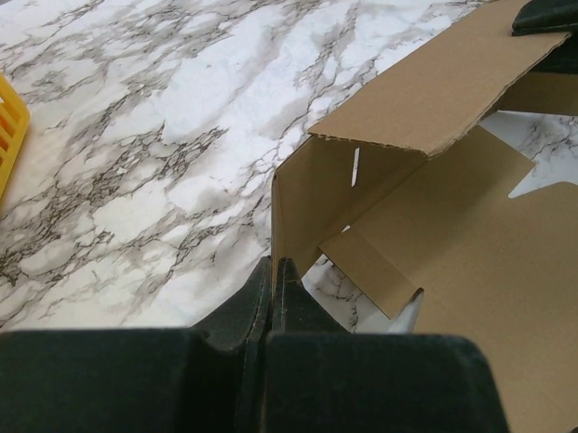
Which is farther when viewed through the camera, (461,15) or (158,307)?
(461,15)

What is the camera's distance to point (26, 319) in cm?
24.6

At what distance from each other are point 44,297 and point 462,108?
0.279 m

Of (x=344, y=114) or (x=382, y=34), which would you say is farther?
(x=382, y=34)

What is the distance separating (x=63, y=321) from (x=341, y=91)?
276 mm

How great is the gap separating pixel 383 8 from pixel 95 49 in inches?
11.57

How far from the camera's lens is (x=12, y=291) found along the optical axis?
0.840 feet

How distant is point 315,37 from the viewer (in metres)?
0.352

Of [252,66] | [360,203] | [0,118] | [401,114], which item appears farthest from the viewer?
[252,66]

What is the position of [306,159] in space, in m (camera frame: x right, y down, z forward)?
(0.007, -0.023, 0.147)

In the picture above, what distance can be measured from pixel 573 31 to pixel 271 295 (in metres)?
0.153

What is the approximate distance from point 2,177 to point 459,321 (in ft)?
1.130

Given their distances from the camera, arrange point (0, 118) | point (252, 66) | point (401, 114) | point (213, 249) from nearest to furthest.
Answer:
point (401, 114) → point (213, 249) → point (0, 118) → point (252, 66)

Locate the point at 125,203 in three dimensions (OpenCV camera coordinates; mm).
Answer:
(-126, -10, 282)

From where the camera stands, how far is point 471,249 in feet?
0.783

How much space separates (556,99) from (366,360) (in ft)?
1.011

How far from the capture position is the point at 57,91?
34.6 cm

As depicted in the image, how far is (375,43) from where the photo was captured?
1.123 feet

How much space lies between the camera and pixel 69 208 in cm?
28.4

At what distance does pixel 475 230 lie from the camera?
0.245 m

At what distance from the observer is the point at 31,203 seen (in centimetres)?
28.9

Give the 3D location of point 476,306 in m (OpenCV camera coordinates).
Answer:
(0.115, 0.055, 0.221)

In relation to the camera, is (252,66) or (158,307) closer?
(158,307)
